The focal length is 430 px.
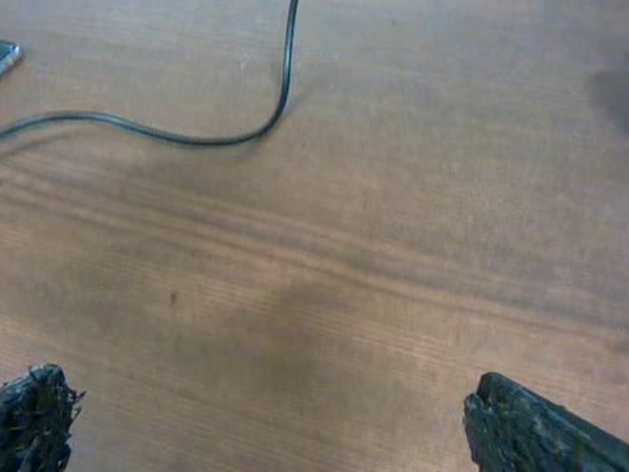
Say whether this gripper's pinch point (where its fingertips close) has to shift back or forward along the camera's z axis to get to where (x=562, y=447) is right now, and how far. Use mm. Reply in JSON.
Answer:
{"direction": "back", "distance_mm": 23}

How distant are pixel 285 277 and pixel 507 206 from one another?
128 millimetres

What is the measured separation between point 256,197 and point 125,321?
95mm

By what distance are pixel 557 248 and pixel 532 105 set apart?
0.384ft

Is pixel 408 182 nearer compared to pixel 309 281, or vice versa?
pixel 309 281

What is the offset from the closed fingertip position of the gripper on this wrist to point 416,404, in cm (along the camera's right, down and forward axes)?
(5.0, 3.3, 8.1)

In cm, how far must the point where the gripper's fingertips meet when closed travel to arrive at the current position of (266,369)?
8.9

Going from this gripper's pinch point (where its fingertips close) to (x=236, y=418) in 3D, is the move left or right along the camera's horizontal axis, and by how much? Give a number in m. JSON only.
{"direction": "left", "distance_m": 0.022}

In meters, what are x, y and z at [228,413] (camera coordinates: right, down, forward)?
(-0.035, 0.071, 0.168)

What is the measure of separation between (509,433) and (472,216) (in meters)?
0.163

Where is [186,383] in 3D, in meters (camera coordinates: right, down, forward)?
(-0.054, 0.062, 0.174)

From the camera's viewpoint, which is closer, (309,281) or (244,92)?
(309,281)

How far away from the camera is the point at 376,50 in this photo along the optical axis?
328mm

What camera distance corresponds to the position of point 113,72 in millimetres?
302

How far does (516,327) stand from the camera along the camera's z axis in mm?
199

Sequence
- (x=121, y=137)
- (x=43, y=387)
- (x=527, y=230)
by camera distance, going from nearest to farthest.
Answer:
(x=43, y=387)
(x=527, y=230)
(x=121, y=137)

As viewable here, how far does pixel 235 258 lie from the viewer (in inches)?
8.32

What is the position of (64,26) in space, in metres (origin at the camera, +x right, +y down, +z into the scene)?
(-0.211, -0.177, 0.338)

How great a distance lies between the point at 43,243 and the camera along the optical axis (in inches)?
8.31

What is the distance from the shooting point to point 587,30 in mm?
353

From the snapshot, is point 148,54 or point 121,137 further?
point 148,54

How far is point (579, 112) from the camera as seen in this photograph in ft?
0.957

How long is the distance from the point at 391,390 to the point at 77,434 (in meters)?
0.127

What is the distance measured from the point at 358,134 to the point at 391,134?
0.067 feet

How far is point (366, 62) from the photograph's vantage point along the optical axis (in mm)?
318

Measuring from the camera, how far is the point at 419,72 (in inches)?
12.26

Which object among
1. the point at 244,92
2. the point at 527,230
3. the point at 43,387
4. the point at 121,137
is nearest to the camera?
the point at 43,387
